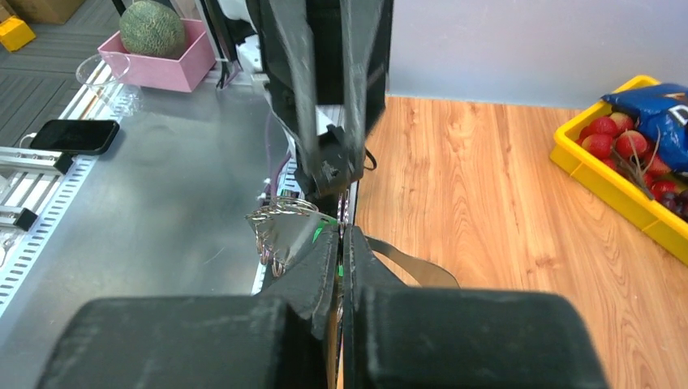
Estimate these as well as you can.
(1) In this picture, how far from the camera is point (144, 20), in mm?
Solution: It's roughly 638 mm from the lens.
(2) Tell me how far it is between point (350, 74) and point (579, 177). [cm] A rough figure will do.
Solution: Just about 57 cm.
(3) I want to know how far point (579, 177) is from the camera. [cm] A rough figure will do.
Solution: About 56 cm.
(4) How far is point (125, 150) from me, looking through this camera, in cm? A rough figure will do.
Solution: 63 cm or so.
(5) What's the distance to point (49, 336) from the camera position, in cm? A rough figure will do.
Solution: Depth: 46 cm.
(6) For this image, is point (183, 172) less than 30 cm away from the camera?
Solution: Nope.
